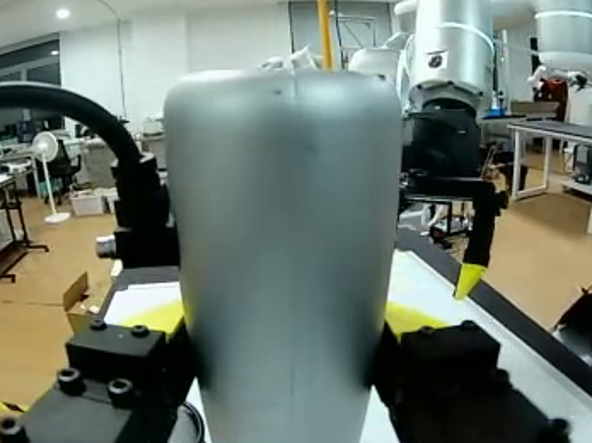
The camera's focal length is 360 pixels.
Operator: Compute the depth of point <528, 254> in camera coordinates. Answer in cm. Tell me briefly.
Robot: Close to 211 cm.
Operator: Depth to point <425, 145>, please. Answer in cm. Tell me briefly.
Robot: About 31 cm.
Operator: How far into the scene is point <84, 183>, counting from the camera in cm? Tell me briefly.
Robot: Around 432 cm.
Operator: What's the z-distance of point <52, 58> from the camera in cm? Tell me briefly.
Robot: 422 cm.
